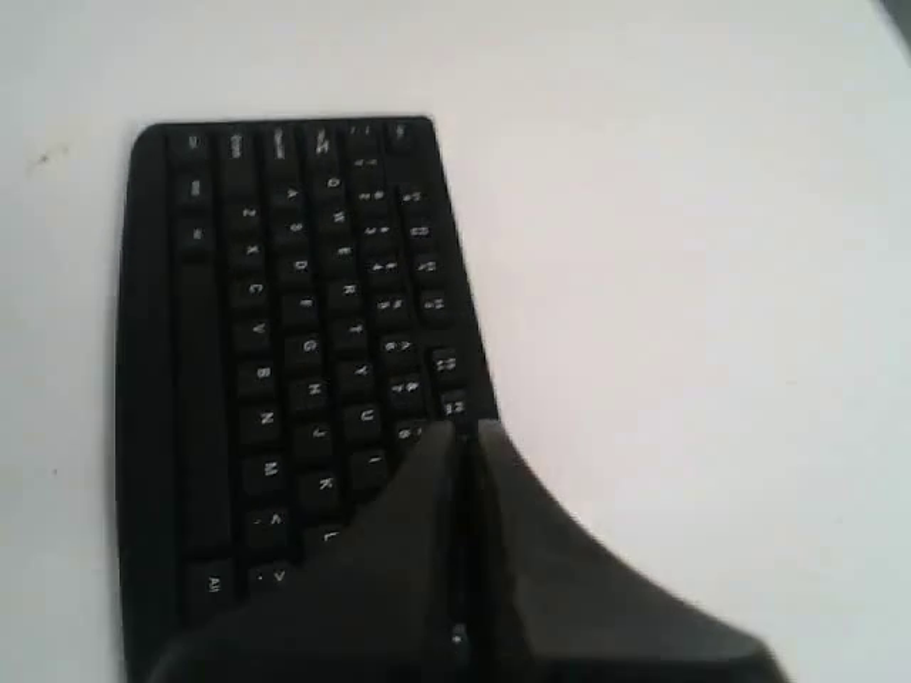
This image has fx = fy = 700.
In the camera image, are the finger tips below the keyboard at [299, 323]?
Yes.

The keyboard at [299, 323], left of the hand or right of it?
Confirmed: left.

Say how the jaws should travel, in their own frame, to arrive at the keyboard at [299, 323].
Shift 6.4 cm to the left, 3.2 cm down and 17.0 cm forward.

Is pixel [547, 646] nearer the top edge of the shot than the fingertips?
No.

